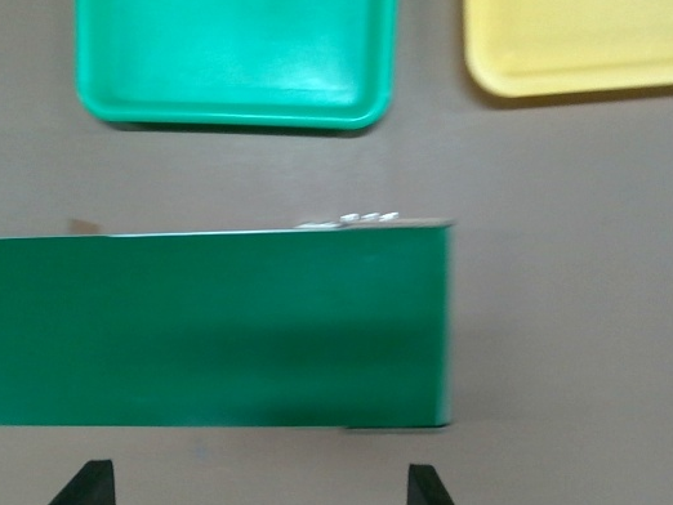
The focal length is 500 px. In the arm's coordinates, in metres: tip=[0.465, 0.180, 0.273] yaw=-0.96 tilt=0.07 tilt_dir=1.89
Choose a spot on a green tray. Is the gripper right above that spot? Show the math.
Green tray: at (297, 326)
Going straight down, the gripper lands at: (301, 349)
Gap right in the picture ≈ -0.003 m
Gap up in the picture ≈ 0.017 m
Picture right, in the arm's axes = (cos(yaw), sin(yaw)) = (cos(-0.96), sin(-0.96)) = (0.574, -0.819)
Picture up, in the arm's axes = (-sin(yaw), cos(yaw)) = (0.819, 0.574)
Move = gap right × picture right + gap up × picture up = -0.003 × (0.574, -0.819) + 0.017 × (0.819, 0.574) = (0.012, 0.012) m
Target = tip + move = (0.465, 0.180) + (0.012, 0.012) = (0.477, 0.192) m
Length of the move = √(0.012² + 0.012²) = 0.017 m
Lined up (within 0.02 m)? 0.017 < 0.02, so yes
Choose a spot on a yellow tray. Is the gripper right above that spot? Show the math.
Yellow tray: at (536, 39)
Going straight down, the gripper lands at: (301, 349)
Gap right in the picture ≈ 0.188 m
Gap up in the picture ≈ 0.239 m
Picture right, in the arm's axes = (cos(yaw), sin(yaw)) = (cos(-0.96), sin(-0.96)) = (0.574, -0.819)
Picture up, in the arm's axes = (-sin(yaw), cos(yaw)) = (0.819, 0.574)
Move = gap right × picture right + gap up × picture up = 0.188 × (0.574, -0.819) + 0.239 × (0.819, 0.574) = (0.304, -0.017) m
Target = tip + move = (0.465, 0.180) + (0.304, -0.017) = (0.769, 0.163) m
Length of the move = √(0.304² + (-0.017)²) = 0.304 m
Lined up (within 0.02 m)? 0.304 ≥ 0.02, so no
